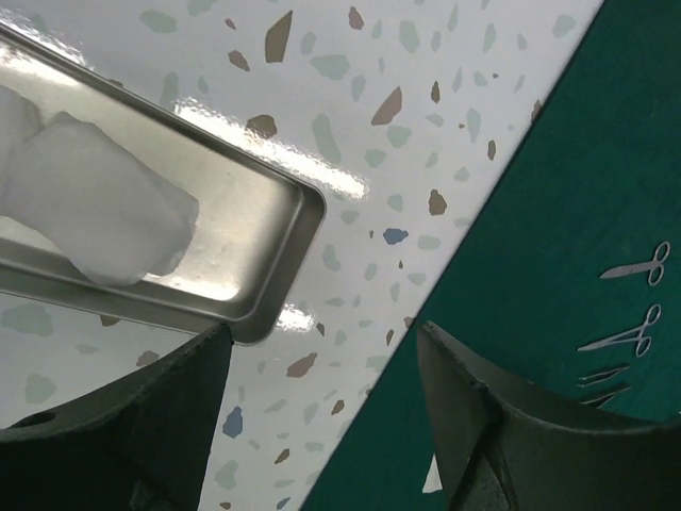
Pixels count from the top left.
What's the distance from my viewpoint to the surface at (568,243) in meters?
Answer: 0.368 metres.
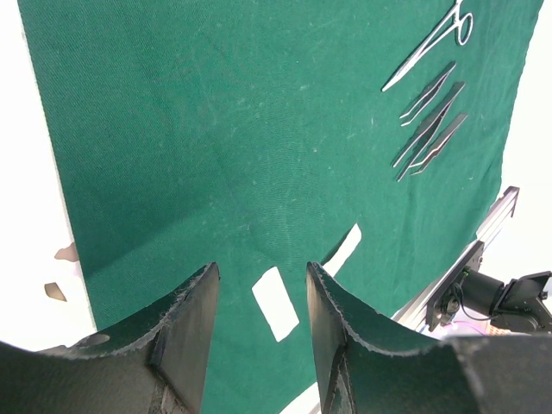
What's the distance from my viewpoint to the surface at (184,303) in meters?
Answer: 0.096 metres.
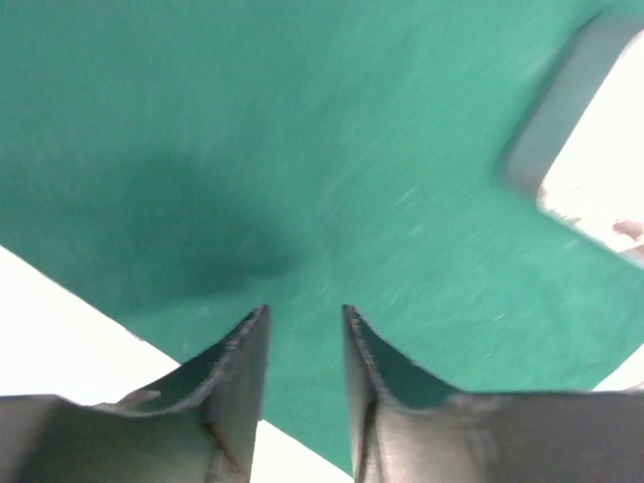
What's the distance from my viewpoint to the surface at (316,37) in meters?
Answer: 0.128 metres.
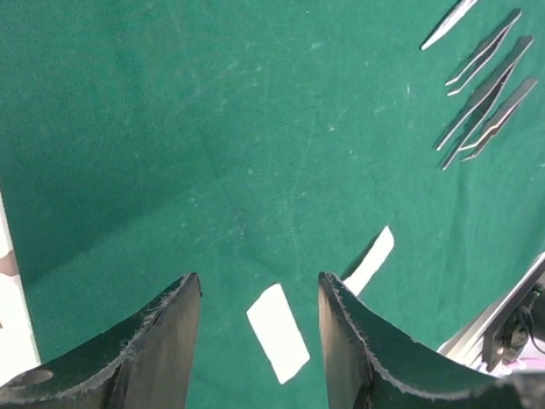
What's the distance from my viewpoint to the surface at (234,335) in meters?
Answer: 0.231 metres.
